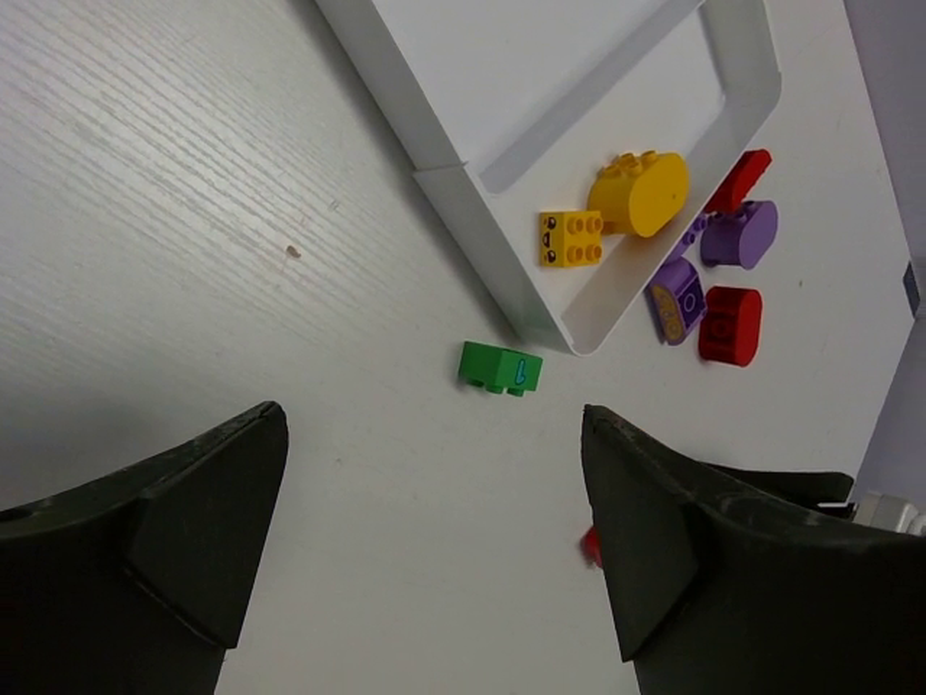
Query: Give me the fingertip distance to the longer green lego located at (499, 369).
1: 4 inches
2: 2 inches
3: 3 inches
4: 6 inches
Result: 4
Query: Determine the left-right offset of the yellow lego located at (638, 194) from the fingertips.
1: left by 5 inches
2: right by 5 inches
Result: 2
Query: Is the white tray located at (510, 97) left or right of the robot hand?
1: right
2: left
Result: 1
